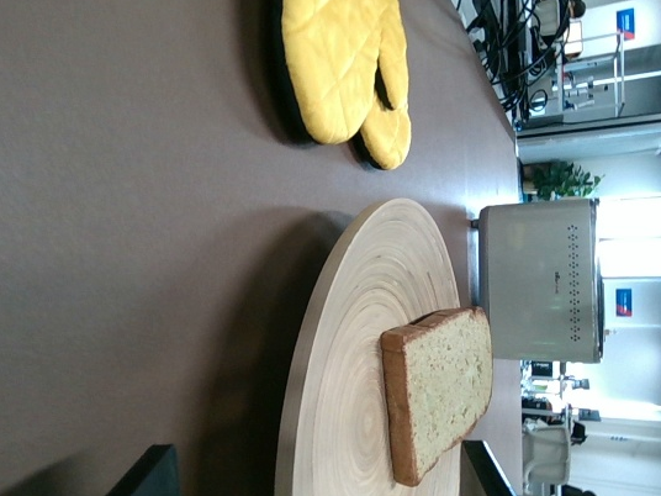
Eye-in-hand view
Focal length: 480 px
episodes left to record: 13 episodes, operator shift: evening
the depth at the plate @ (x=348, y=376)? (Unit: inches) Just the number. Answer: 11.1
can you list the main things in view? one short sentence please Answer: there's bread on a round wooden plate, a yellow oven mitt, a toaster, a green plant and some black cables.
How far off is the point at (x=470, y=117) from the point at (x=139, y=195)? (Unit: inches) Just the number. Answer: 27.8
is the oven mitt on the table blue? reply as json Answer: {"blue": false, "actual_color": "yellow"}
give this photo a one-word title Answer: breakfast
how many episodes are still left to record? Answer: 13 episodes
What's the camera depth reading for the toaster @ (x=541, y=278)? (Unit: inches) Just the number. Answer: 27.5
